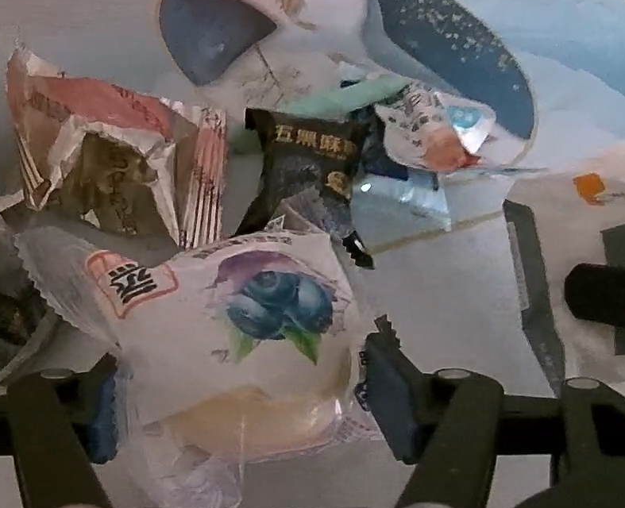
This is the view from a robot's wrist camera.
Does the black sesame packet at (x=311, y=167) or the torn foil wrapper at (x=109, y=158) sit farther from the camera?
black sesame packet
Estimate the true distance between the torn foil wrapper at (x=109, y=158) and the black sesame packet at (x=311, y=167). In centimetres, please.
7.6
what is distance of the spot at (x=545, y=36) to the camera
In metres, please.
0.432
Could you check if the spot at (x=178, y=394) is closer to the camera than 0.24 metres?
Yes.
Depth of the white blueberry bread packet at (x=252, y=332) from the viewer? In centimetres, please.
12.4
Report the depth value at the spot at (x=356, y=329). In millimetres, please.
140
